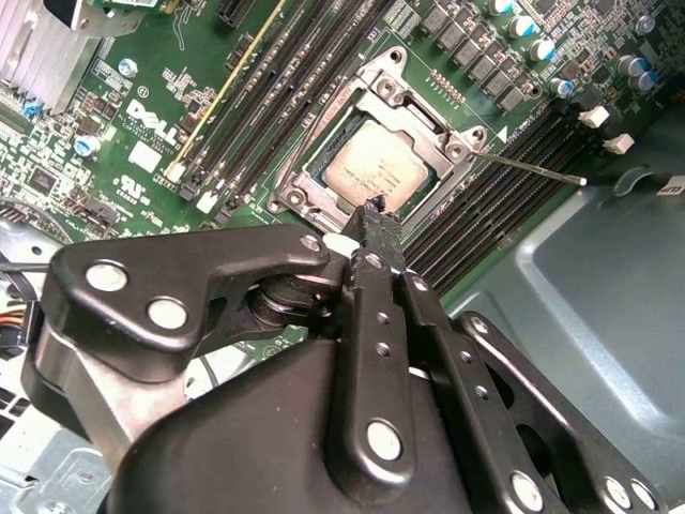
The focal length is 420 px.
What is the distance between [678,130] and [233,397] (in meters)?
0.233

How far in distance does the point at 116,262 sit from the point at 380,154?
6.06 inches

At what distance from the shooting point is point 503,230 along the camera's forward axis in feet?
0.765

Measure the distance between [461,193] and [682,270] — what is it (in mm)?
100

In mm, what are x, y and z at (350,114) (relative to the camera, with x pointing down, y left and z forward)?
(-68, -4, 204)

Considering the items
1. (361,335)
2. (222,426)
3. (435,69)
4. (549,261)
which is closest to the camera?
(222,426)

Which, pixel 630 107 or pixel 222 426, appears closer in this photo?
pixel 222 426

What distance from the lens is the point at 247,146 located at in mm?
209

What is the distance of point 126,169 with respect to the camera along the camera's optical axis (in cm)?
21.7

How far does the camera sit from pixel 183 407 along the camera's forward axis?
63mm

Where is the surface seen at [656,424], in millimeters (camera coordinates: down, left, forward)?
(55, -101, 135)

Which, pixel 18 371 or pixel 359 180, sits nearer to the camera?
pixel 359 180

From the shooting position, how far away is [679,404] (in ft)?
0.443

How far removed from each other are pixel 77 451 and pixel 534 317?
0.224 m

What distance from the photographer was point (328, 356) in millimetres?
84

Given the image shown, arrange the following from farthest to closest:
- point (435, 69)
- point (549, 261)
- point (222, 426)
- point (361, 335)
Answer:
1. point (549, 261)
2. point (435, 69)
3. point (361, 335)
4. point (222, 426)

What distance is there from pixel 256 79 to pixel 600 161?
0.177m

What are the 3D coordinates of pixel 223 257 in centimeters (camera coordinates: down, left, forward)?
(0.1, 2.5, 9.0)

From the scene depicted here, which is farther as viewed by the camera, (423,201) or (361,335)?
(423,201)

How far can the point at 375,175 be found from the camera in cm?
21.1

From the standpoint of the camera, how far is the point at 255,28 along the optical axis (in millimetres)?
187

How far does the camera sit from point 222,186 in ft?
0.699
